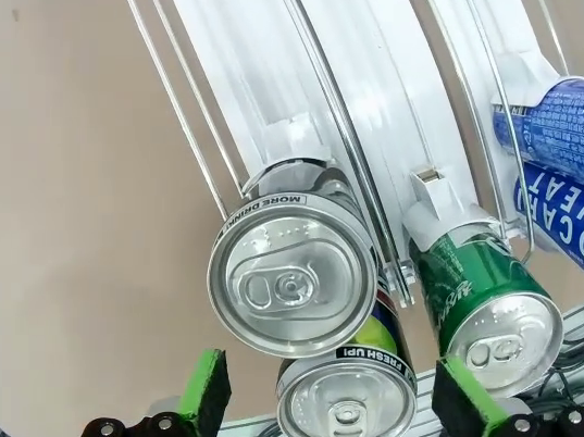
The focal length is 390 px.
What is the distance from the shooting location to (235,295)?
123 millimetres

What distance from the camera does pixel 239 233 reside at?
11.9 centimetres

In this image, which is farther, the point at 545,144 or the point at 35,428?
the point at 35,428

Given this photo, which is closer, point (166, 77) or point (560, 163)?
point (560, 163)

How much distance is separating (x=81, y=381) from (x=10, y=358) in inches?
3.95

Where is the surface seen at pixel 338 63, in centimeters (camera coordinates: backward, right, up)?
(-22.9, 2.9, 9.5)

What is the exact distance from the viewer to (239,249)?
12.0 centimetres

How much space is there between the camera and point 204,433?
10.0 centimetres

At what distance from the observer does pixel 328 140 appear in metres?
0.244

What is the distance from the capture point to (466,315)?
12.9 cm

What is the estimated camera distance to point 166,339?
0.308 meters

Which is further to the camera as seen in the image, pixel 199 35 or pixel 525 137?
pixel 199 35

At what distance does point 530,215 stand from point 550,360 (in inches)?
4.36

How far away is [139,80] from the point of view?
0.808ft

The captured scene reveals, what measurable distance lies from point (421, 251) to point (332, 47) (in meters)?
0.132

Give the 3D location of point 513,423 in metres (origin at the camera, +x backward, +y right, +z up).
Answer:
(-0.082, 0.059, -0.052)

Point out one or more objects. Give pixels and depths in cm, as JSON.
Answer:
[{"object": "single green can", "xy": [489, 322], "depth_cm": 12.8}]

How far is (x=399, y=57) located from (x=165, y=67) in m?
0.151
